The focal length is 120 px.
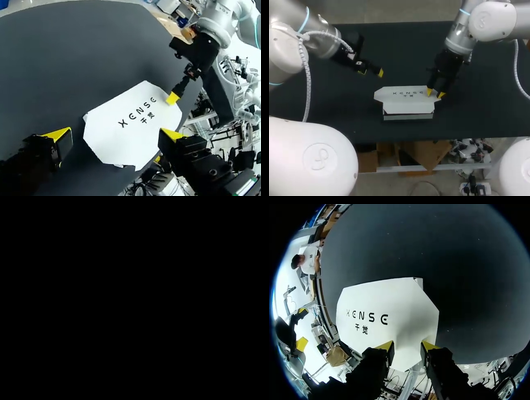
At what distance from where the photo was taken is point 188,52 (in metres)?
0.27

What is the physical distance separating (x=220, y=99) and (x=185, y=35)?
278.2cm

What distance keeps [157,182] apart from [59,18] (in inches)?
51.65

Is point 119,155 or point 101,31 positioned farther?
point 101,31

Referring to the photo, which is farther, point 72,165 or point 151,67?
point 151,67

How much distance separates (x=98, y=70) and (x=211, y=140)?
2.48 meters

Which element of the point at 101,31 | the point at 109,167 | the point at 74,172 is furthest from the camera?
the point at 101,31

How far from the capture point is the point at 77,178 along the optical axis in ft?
0.68

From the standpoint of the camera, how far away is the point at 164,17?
134.5 cm

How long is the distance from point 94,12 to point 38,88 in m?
0.40

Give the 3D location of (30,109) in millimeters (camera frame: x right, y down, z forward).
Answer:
(-215, 30, 202)

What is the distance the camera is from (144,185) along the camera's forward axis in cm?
92.5

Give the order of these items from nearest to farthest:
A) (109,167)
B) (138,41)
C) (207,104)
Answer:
1. (109,167)
2. (138,41)
3. (207,104)

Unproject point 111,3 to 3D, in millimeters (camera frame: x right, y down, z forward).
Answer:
(-84, -499, 508)

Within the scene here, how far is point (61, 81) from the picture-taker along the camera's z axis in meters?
0.26

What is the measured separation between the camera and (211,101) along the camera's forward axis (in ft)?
3.73

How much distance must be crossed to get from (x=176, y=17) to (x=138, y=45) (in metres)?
3.99

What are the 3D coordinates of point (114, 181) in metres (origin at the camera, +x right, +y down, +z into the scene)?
(-0.031, 0.204, 0.248)

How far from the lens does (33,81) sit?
0.22m

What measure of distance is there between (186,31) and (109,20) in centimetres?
348.3

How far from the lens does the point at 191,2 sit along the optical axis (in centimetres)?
314.6

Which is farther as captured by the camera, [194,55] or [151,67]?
[151,67]

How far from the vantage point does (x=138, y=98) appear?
0.31 metres
